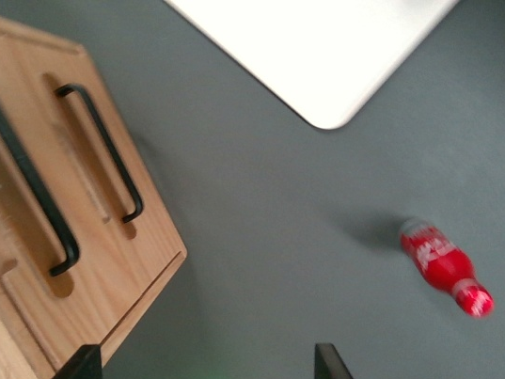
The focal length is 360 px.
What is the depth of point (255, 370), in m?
0.627
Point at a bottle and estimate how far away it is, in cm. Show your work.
Location: (445, 267)
Opposite edges: (430, 284), (463, 252)
Apparent size = sqrt((463 - 430)^2 + (284 - 252)^2) = 46 px
Real size: about 5.2 cm
Depth = focal length * real size / apparent size = 360 * 5.2 / 46 = 40.7 cm
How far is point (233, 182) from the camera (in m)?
0.533
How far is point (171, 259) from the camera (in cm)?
52.2
